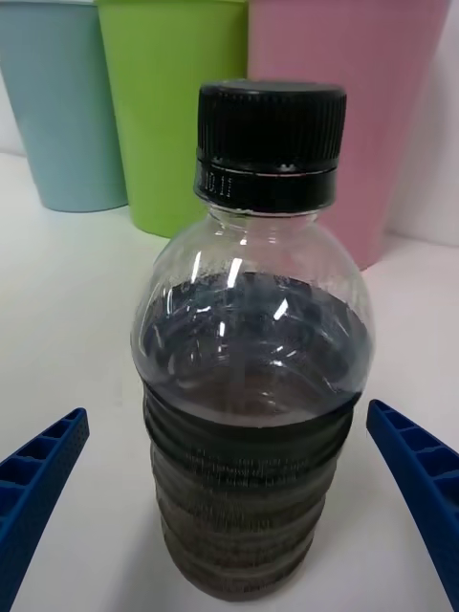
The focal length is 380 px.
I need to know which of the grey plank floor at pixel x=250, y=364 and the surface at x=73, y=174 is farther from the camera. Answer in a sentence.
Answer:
I'd need a view that shows the grey plank floor, and this one doesn't.
The bottle at pixel x=252, y=383 to the surface at x=174, y=223, how far? Answer in millimeters. Answer in a sentence.
Answer:
The Euclidean distance from the bottle at pixel x=252, y=383 to the surface at x=174, y=223 measures 373 millimeters.
